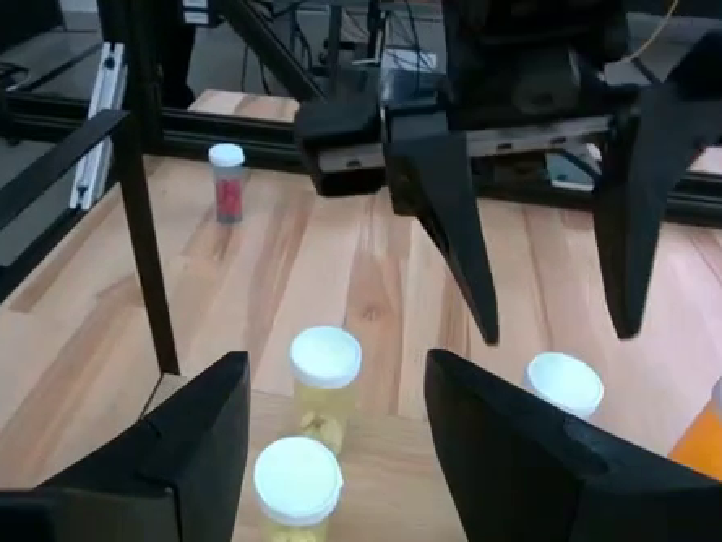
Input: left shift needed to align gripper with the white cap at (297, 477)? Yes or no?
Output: yes
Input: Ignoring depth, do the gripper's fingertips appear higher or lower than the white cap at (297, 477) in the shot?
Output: higher
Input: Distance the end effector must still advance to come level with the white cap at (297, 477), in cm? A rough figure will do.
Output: 3 cm
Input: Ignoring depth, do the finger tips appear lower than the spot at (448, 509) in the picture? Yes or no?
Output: no
